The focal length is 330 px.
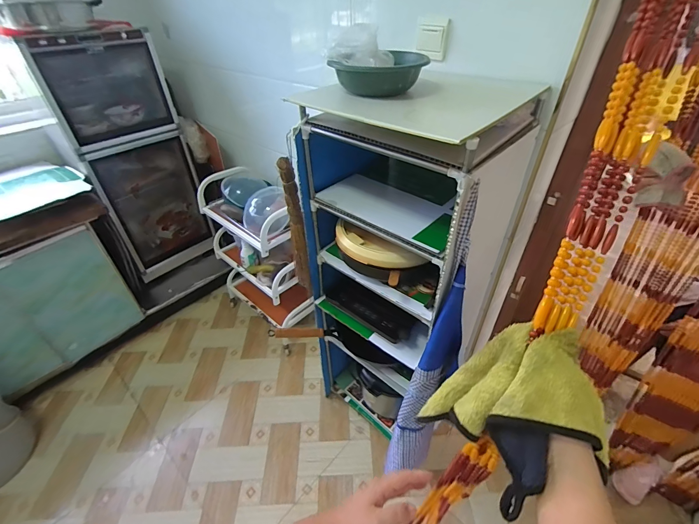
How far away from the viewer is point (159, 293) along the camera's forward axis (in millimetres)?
2151

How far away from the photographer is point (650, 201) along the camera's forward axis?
817mm

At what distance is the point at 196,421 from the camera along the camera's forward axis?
1.563 m

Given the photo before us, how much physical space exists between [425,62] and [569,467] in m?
0.720

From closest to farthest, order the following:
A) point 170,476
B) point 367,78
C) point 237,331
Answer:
point 367,78, point 170,476, point 237,331

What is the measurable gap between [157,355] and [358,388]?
122.0 centimetres

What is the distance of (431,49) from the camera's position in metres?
0.831

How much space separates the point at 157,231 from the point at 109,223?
453mm

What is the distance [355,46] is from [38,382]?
2235 mm

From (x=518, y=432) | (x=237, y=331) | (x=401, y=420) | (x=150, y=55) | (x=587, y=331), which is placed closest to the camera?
(x=518, y=432)

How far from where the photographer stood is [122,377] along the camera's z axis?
1.908m

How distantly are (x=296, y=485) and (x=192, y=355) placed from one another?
0.930 metres

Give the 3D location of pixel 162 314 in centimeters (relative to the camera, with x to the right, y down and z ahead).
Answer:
(-117.6, 32.7, 207.2)

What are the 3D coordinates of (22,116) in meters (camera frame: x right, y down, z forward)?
(-1.763, -0.783, 1.774)

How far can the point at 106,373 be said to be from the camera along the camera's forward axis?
188.2 cm

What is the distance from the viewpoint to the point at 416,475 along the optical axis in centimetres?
43.7

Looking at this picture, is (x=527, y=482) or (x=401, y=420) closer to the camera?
(x=527, y=482)

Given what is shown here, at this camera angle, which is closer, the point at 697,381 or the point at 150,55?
the point at 697,381

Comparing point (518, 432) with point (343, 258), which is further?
point (343, 258)

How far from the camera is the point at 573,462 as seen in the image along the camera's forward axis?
305 mm

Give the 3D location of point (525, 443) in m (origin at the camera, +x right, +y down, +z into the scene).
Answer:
(0.165, 0.170, 0.309)

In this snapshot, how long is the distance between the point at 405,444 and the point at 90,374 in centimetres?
187.7

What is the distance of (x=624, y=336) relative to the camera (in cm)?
100.7
